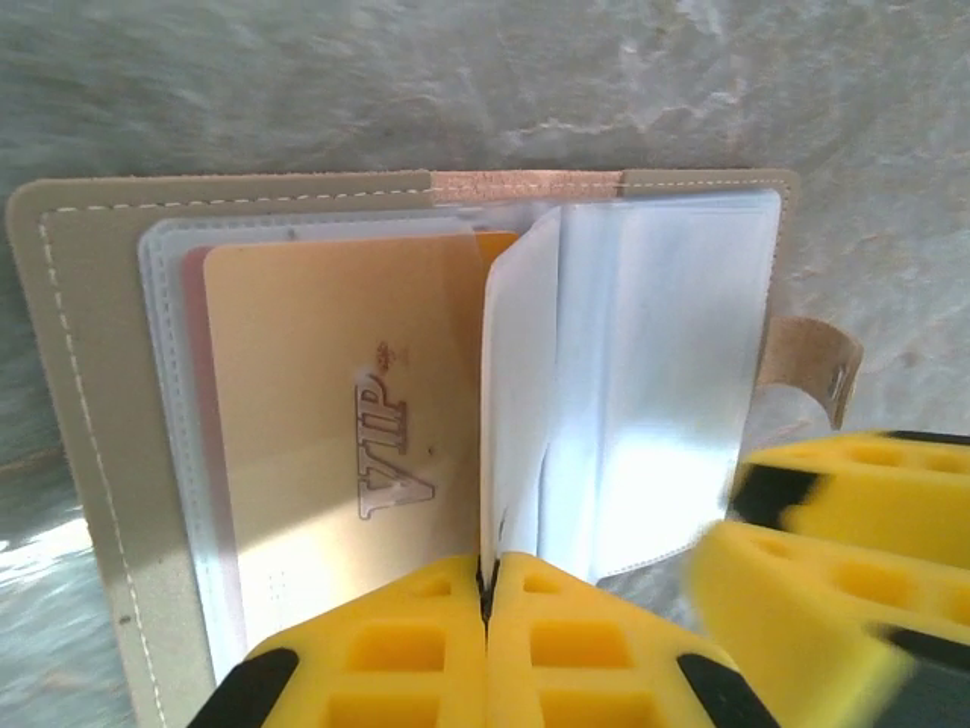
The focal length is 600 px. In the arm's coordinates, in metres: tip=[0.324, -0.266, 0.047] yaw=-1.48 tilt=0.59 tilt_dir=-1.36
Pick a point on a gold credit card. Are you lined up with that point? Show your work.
Gold credit card: pixel (340, 454)
Where the gripper would land: (407, 502)
Error right in the image ≈ -0.012 m
Error up in the image ≈ 0.013 m
Image right, in the arm's axes = (cos(yaw), sin(yaw)) = (cos(-1.48), sin(-1.48)) = (0.091, -0.996)
Image up, in the arm's axes = (-sin(yaw), cos(yaw)) = (0.996, 0.091)
Move = error right * image right + error up * image up = -0.012 * (0.091, -0.996) + 0.013 * (0.996, 0.091) = (0.012, 0.013) m
Goal = tip + move = (0.324, -0.266) + (0.012, 0.013) = (0.336, -0.253) m
Length of the move = sqrt(0.012^2 + 0.013^2) = 0.018 m
Lined up (within 0.02 m)? 0.018 < 0.02, so yes
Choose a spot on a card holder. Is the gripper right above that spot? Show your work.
Card holder: pixel (84, 454)
Where the gripper would land: (407, 502)
Error right in the image ≈ -0.049 m
Error up in the image ≈ 0.022 m
Image right, in the arm's axes = (cos(yaw), sin(yaw)) = (cos(-1.48), sin(-1.48)) = (0.091, -0.996)
Image up, in the arm's axes = (-sin(yaw), cos(yaw)) = (0.996, 0.091)
Move = error right * image right + error up * image up = -0.049 * (0.091, -0.996) + 0.022 * (0.996, 0.091) = (0.017, 0.051) m
Goal = tip + move = (0.324, -0.266) + (0.017, 0.051) = (0.341, -0.215) m
Length of the move = sqrt(0.017^2 + 0.051^2) = 0.054 m
Lined up (within 0.02 m)? 0.054 >= 0.02, so no
